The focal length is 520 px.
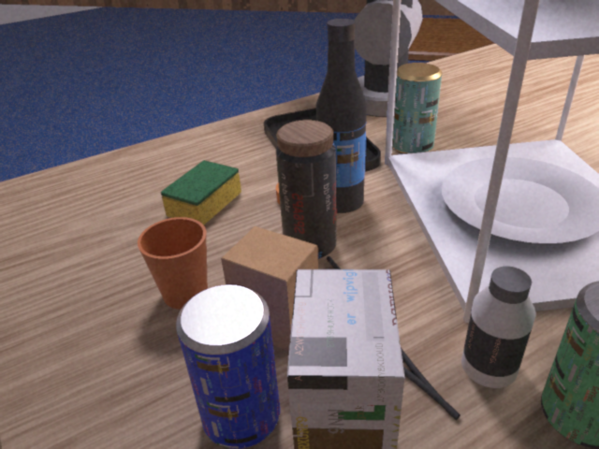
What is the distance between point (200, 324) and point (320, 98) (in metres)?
0.339

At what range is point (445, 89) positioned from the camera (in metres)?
0.992

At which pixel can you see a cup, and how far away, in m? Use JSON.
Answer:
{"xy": [180, 268], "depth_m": 0.507}

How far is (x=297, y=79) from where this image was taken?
2.812 meters

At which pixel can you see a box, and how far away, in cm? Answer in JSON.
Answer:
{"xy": [344, 361], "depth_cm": 29.4}

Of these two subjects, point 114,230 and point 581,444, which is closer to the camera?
point 581,444

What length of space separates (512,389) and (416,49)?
146.9 cm

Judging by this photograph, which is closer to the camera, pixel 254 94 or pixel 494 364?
pixel 494 364

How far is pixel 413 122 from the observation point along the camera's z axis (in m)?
0.756

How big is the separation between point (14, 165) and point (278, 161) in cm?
201.7

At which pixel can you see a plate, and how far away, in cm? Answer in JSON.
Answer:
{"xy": [526, 200], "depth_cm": 65.0}

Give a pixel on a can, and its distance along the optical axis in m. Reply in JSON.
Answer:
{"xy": [231, 365], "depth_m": 0.354}

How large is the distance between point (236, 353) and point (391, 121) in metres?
0.477

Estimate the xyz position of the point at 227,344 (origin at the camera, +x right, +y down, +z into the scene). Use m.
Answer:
(-0.048, 0.080, 0.347)

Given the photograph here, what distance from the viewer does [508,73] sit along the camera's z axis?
1.043m

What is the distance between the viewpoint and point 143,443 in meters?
0.424

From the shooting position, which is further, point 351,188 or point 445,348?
point 351,188

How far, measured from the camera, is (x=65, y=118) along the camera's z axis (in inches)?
100.17

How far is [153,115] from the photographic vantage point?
252.0 centimetres

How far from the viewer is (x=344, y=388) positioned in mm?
291

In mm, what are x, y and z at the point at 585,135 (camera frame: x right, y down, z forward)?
(447, -140, 817)
